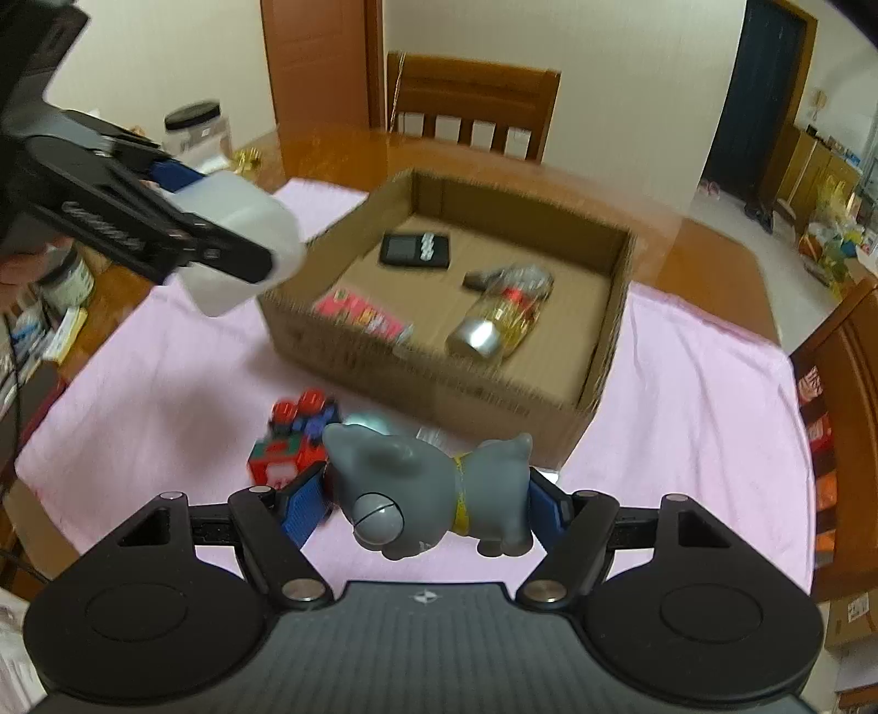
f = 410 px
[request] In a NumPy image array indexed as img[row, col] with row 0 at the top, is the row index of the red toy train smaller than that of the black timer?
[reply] no
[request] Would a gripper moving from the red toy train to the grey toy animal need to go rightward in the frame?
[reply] yes
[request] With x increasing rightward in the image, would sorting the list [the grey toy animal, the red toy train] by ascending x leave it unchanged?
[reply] no
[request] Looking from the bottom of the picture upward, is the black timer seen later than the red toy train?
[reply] yes
